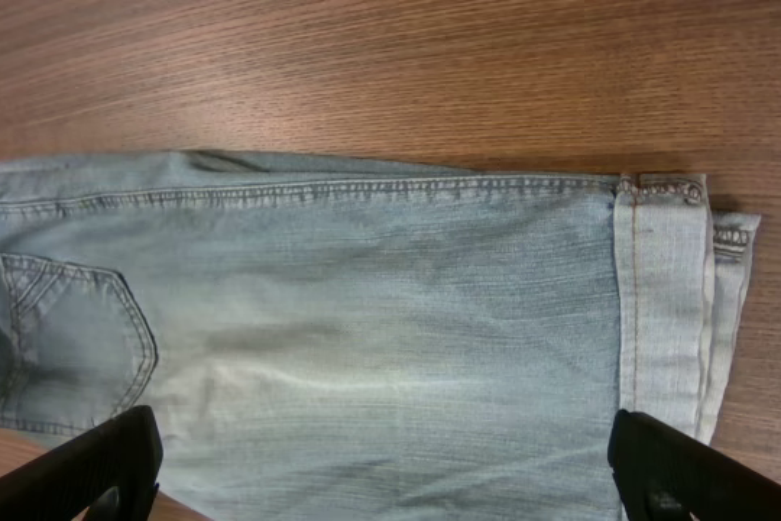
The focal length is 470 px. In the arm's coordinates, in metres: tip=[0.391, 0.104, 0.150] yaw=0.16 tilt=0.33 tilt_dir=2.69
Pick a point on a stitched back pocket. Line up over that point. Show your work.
Stitched back pocket: pixel (86, 355)
Where the gripper would land: (478, 258)
Gap right in the picture ≈ -0.281 m
Gap up in the picture ≈ -0.094 m
Picture right, in the arm's axes = (cos(yaw), sin(yaw)) = (cos(0.16), sin(0.16)) = (0.987, 0.159)
Picture up, in the arm's axes = (-sin(yaw), cos(yaw)) = (-0.159, 0.987)
Move = gap right × picture right + gap up × picture up = -0.281 × (0.987, 0.159) + (-0.094) × (-0.159, 0.987) = (-0.262, -0.137) m
Target = tip + move = (0.391, 0.104) + (-0.262, -0.137) = (0.129, -0.033) m
Distance to move = √((-0.262)² + (-0.137)²) = 0.296 m
Lined up before the move (within 0.02 m)? 0.296 ≥ 0.02, so no
